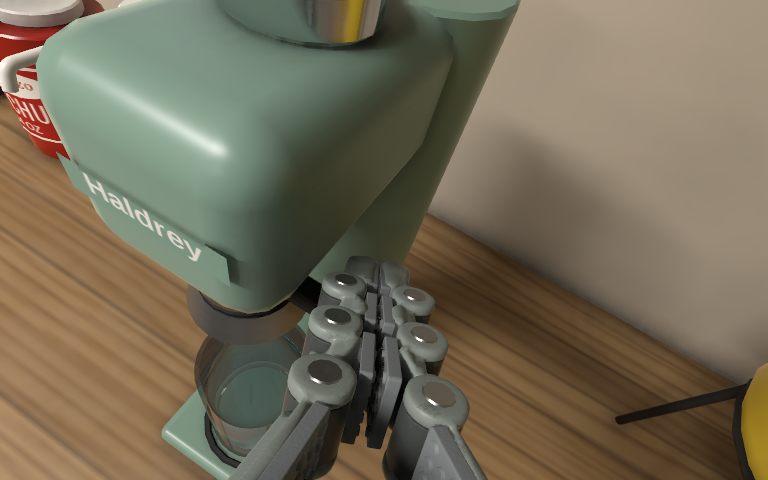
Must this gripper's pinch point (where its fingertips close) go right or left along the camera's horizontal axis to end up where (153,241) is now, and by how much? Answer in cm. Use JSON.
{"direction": "left", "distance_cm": 6.6}

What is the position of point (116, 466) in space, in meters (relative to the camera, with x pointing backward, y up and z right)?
(-0.349, -0.198, -0.233)

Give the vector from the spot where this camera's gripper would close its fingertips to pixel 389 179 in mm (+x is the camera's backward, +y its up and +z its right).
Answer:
(-29, 50, 7)

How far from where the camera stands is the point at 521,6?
1.311 ft

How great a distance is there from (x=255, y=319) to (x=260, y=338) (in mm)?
12

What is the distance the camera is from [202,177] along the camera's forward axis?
3.50 inches

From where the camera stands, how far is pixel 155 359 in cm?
40.9

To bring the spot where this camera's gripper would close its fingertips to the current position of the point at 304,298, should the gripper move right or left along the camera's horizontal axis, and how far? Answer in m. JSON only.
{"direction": "left", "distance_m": 0.031}

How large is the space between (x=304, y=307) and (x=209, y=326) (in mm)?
48

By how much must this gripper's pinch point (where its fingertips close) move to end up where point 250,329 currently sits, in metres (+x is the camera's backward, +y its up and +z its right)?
(-0.038, -0.018, -0.058)

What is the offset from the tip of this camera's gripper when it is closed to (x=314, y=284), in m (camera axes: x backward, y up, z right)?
(-0.031, 0.004, -0.027)

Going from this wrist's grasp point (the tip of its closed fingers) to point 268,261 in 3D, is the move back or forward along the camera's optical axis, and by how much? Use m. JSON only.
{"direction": "back", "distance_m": 0.037}

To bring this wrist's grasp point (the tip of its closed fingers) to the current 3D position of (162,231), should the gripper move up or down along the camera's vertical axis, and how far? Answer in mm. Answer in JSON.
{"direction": "up", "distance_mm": 26}

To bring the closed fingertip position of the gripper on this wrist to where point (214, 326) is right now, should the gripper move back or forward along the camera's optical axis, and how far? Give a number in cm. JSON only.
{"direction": "forward", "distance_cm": 3.8}

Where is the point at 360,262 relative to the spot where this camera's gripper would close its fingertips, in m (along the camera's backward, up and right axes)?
(-0.002, 0.015, -0.005)

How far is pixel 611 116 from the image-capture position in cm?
42.3

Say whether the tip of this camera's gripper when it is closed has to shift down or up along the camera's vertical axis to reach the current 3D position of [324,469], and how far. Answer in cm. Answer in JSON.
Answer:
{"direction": "down", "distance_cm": 2.8}

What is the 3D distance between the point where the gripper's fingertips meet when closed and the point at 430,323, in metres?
0.373

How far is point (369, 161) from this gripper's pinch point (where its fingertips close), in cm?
5.2
